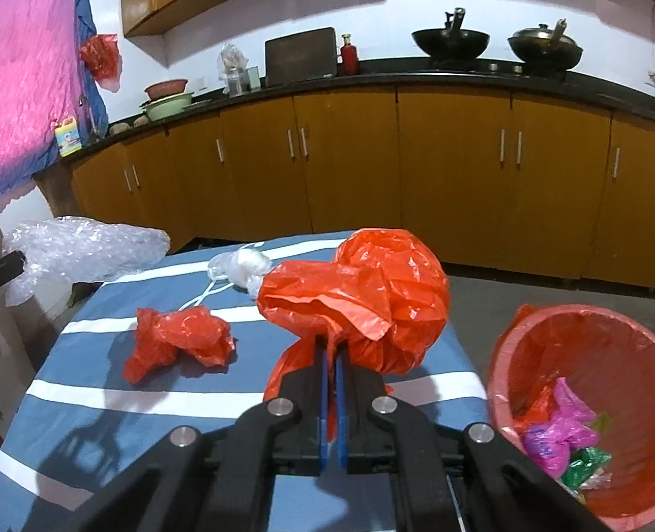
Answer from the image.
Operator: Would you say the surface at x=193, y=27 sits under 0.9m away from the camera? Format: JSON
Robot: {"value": false}
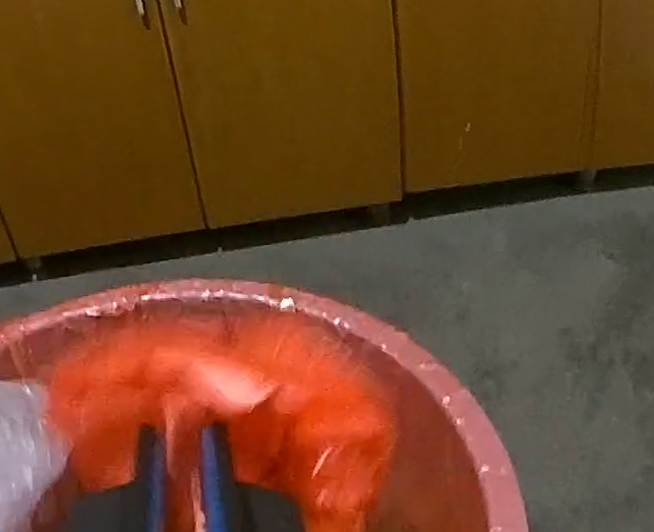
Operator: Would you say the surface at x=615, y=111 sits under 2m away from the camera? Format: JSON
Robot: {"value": true}
